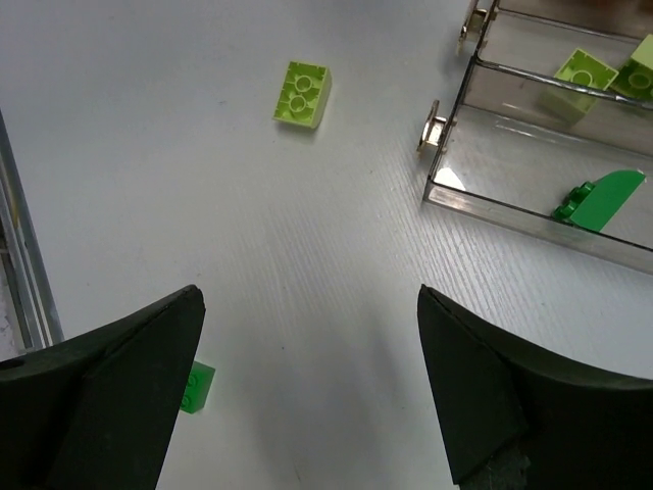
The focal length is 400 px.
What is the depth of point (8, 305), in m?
0.35
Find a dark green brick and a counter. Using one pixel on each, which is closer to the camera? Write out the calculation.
Dark green brick: pixel (602, 199), depth ≈ 24.6 cm
Counter: pixel (306, 204), depth ≈ 31.4 cm
Depths: 24.6 < 31.4
Answer: dark green brick
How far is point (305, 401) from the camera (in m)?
0.30
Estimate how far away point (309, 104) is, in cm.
30.9
